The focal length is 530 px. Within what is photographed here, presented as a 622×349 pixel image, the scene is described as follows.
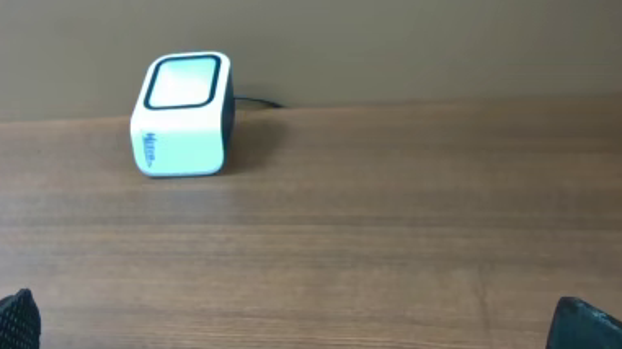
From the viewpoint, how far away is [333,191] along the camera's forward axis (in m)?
0.474

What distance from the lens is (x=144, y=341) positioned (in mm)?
344

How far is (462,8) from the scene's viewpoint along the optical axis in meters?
0.563

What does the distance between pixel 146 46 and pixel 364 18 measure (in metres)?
0.260

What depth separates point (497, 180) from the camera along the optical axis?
1.540ft

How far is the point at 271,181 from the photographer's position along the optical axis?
0.499m

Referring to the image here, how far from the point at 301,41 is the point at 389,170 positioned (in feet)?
0.643

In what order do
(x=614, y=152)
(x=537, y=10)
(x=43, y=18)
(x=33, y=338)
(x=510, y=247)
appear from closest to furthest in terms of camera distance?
(x=33, y=338) < (x=510, y=247) < (x=614, y=152) < (x=537, y=10) < (x=43, y=18)

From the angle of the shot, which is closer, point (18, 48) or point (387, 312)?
point (387, 312)

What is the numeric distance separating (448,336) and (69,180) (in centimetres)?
39.5

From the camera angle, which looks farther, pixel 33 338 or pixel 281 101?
pixel 281 101

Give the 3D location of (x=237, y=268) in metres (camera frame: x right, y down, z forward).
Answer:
(-0.055, 0.069, 0.398)

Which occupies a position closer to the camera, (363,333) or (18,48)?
(363,333)

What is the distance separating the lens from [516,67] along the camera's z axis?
1.944 ft

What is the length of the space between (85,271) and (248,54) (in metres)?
0.311

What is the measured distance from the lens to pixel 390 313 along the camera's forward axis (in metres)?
0.348

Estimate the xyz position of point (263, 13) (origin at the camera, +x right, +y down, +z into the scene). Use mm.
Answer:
(-53, -181, 583)

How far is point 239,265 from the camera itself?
0.402m

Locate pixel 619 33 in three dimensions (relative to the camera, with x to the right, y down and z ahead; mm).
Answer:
(331, -152, 564)

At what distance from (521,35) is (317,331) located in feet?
1.344

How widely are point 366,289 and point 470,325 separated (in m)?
0.071

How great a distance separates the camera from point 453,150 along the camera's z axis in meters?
0.520

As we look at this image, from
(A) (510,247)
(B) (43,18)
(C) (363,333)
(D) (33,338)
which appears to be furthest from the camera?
(B) (43,18)
